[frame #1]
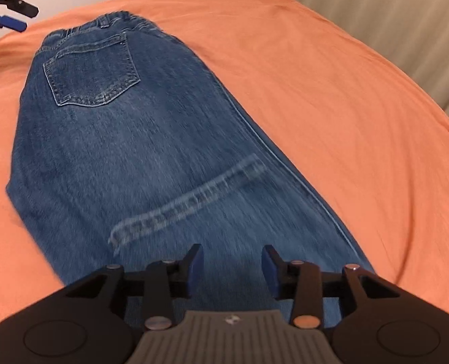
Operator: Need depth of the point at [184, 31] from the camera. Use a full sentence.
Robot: In camera coordinates, the point at [184, 31] has a depth of 401 millimetres.
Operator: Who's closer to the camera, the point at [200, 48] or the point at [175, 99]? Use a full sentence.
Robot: Weighing the point at [200, 48] against the point at [175, 99] for camera distance, the nearer is the point at [175, 99].
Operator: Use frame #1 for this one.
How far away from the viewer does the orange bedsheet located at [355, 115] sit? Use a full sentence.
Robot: The orange bedsheet located at [355, 115] appears at a camera distance of 367 millimetres.
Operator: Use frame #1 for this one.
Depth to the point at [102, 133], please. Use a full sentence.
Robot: Seen from the camera, the point at [102, 133] lies at a depth of 248 millimetres.
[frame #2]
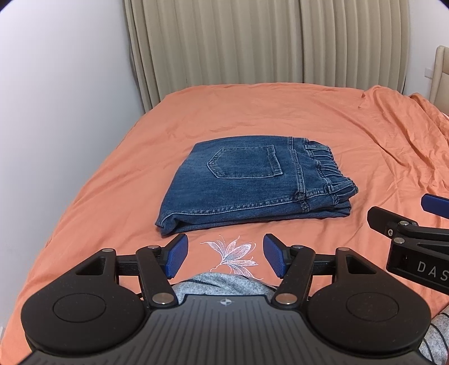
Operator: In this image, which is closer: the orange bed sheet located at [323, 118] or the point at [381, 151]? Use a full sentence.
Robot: In this photo, of the orange bed sheet located at [323, 118] and the point at [381, 151], the one closer to the camera is the point at [381, 151].
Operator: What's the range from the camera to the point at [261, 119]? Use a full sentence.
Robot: The point at [261, 119] appears at a camera distance of 642 millimetres.
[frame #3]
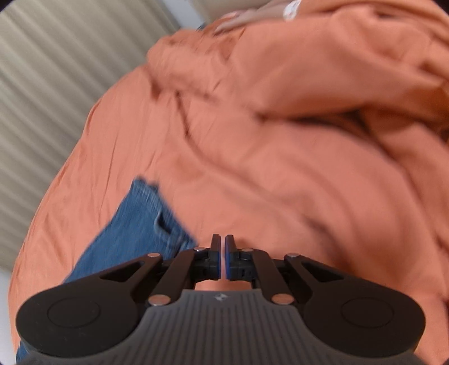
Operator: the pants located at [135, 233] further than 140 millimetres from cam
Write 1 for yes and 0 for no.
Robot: 1
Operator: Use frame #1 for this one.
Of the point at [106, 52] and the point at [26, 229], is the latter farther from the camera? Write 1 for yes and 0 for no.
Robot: 0
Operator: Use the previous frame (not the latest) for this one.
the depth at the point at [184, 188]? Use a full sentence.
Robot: The point at [184, 188] has a depth from the camera of 354 millimetres.
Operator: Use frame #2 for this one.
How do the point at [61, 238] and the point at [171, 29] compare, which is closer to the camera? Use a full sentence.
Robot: Comparing how far the point at [61, 238] and the point at [171, 29] are from the camera, the nearer is the point at [61, 238].
